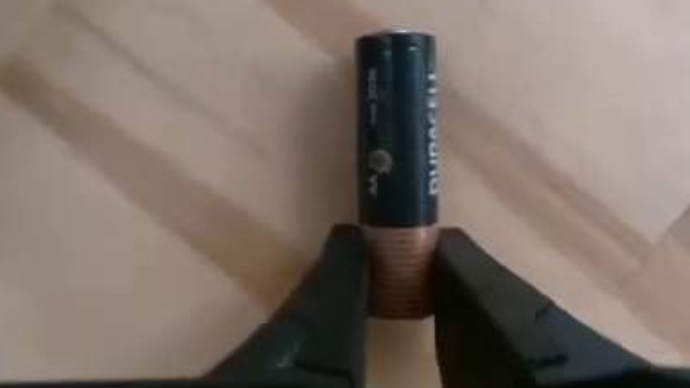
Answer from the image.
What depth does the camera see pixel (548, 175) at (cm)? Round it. 10 centimetres
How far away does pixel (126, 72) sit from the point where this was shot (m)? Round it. 0.09 metres
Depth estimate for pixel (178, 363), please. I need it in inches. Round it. 4 inches
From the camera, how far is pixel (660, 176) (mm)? 99 millimetres
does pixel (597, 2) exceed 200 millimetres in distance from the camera no
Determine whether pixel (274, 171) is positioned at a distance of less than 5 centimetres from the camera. no
